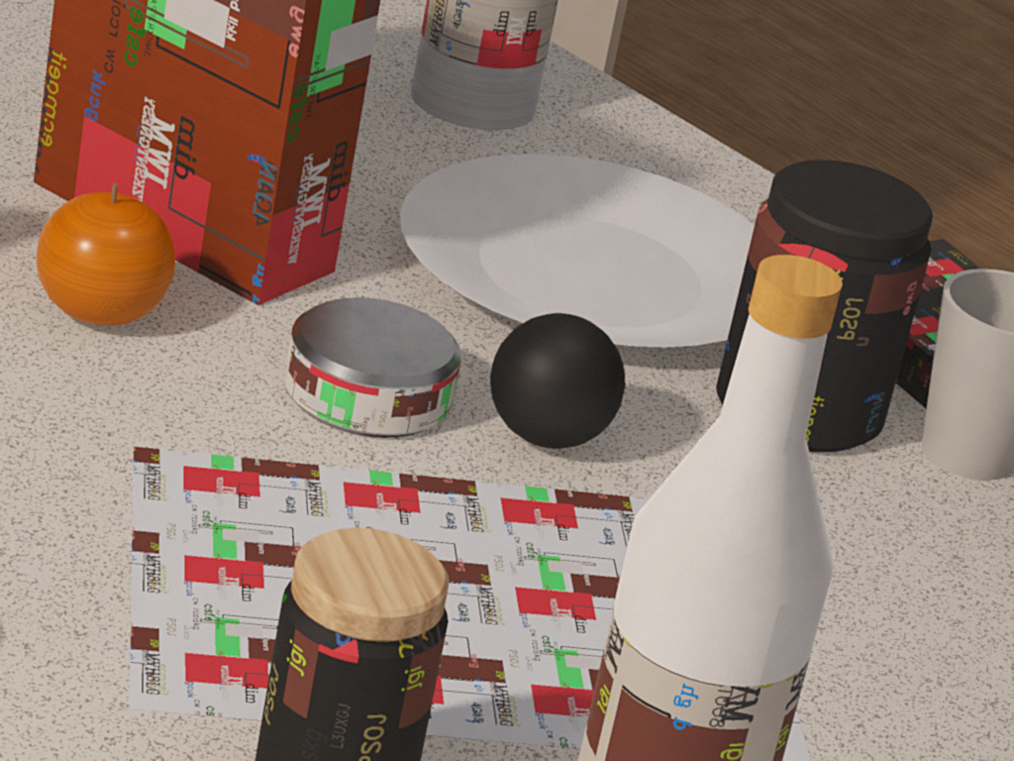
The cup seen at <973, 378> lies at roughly 1.63 meters from the camera.
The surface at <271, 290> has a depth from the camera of 1.69 meters.
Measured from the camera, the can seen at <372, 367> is 1.59 meters away.
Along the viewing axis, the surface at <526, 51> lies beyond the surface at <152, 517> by 0.40 meters.
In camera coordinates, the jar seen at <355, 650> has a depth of 1.28 meters.
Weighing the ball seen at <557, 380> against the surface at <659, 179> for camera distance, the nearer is the ball seen at <557, 380>.
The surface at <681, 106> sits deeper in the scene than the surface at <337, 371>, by 2.18 meters.
